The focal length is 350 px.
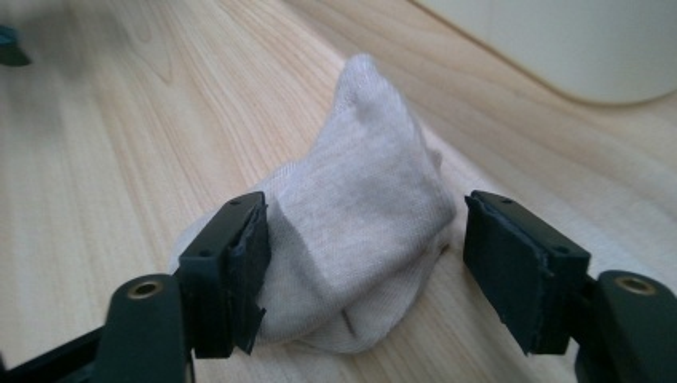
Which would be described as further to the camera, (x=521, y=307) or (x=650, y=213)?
(x=650, y=213)

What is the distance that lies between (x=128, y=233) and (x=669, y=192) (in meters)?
0.195

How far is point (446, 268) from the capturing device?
0.102 meters

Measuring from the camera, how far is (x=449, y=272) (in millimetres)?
102

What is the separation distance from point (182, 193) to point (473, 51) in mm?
137

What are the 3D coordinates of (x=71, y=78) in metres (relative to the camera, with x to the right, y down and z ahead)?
(-0.170, -0.072, 0.219)

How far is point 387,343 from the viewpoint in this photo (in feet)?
0.315

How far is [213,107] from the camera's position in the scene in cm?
17.0

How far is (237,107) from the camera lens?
0.544 ft

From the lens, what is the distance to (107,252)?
148mm

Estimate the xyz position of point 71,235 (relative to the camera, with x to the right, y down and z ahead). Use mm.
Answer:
(-123, 20, 158)

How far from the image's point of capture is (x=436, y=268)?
102mm

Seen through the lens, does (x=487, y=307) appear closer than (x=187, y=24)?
Yes

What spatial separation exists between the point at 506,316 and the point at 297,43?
0.154m

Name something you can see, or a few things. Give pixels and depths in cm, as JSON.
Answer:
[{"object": "sock", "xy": [360, 214], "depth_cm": 8.5}]

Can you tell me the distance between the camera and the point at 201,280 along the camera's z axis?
63 millimetres

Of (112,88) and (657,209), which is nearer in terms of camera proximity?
(657,209)

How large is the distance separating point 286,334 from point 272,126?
3.79 inches
